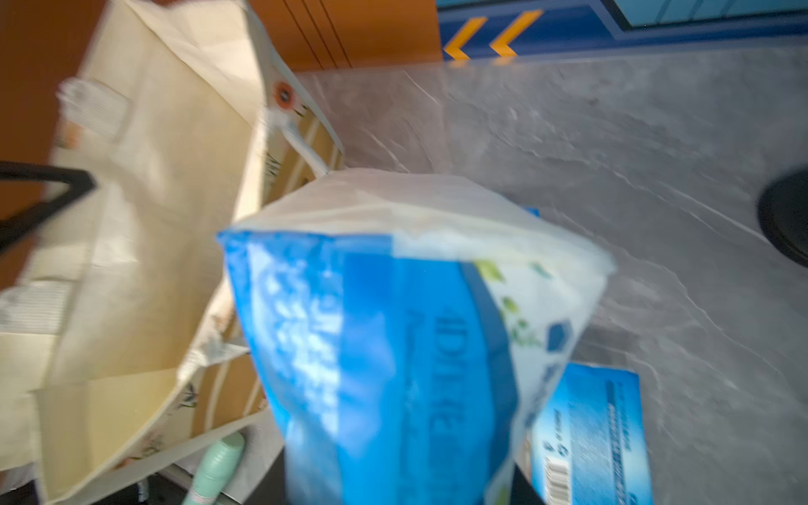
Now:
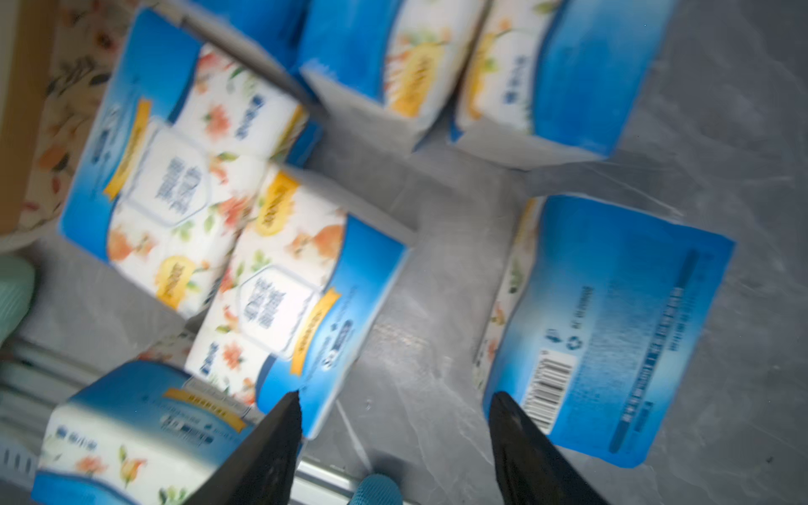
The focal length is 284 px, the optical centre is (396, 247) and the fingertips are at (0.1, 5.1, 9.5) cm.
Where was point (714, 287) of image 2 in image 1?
[636, 401]
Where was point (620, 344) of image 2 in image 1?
[591, 448]
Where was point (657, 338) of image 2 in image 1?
[614, 442]
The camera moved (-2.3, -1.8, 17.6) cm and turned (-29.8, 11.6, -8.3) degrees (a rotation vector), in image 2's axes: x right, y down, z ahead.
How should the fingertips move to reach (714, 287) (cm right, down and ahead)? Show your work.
Same point in image 1: (636, 401)
Lens distortion: small
Corrected for the turn = (636, 401) rotated by (29.8, -11.6, 8.3) degrees = (519, 254)
Disparity in x = 519 - 714 = -195 px
Pixels from centre = 519 - 396 = 123 px
Depth = (focal length · move right - pixels from centre · move ahead) / disparity = (284 · (-2.3) - 123 · 17.6) / (-195) = (-653.2 - 2164.8) / (-195) = -2818 / (-195) = 14.5 cm
Right of the camera ≈ 16.3 cm
Down from the camera ≈ 1.9 cm
Offset = (right, down, depth) - fingertips = (16.3, 1.9, 14.5) - (0.1, 5.1, 9.5) = (16.2, -3.2, 5.0) cm
Between the fingers? no
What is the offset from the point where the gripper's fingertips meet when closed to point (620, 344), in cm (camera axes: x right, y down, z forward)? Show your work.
Same point in image 1: (591, 448)
Lens distortion: small
Corrected for the turn = (591, 448) rotated by (29.8, -11.6, 8.3) degrees = (476, 281)
Disparity in x = 476 - 620 = -144 px
Pixels from centre = 476 - 396 = 80 px
Depth = (focal length · move right - pixels from centre · move ahead) / disparity = (284 · (-2.3) - 80 · 17.6) / (-144) = (-653.2 - 1408) / (-144) = -2061.2 / (-144) = 14.3 cm
Right of the camera ≈ 11.4 cm
Down from the camera ≈ 4.5 cm
Offset = (right, down, depth) - fingertips = (11.4, 4.5, 14.3) - (0.1, 5.1, 9.5) = (11.3, -0.6, 4.8) cm
Between the fingers? no
